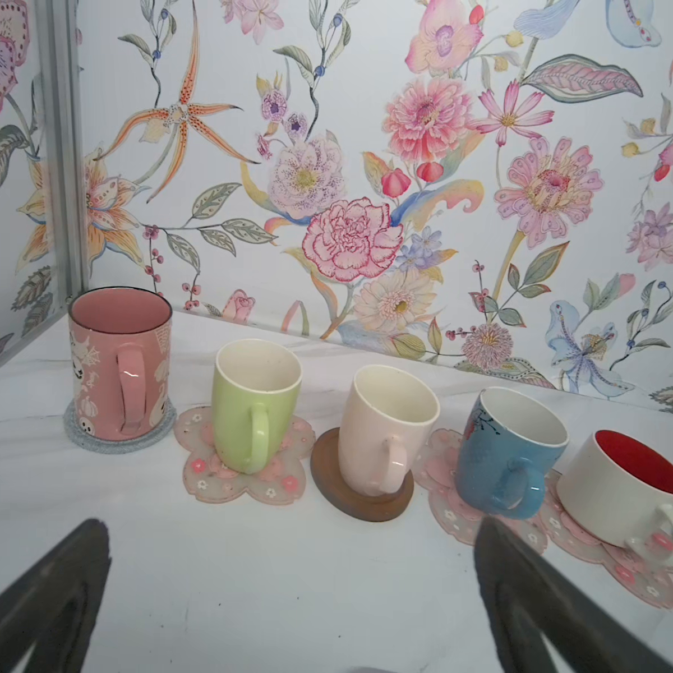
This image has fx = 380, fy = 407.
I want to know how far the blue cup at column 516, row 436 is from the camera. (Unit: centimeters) 34.4 cm
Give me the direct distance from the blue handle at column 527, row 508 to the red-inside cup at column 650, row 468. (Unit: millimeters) 172 mm
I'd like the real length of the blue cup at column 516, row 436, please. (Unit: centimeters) 12.2 cm
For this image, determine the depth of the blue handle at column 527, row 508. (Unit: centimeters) 35.5 cm
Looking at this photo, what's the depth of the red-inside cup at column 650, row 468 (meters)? 0.405 m
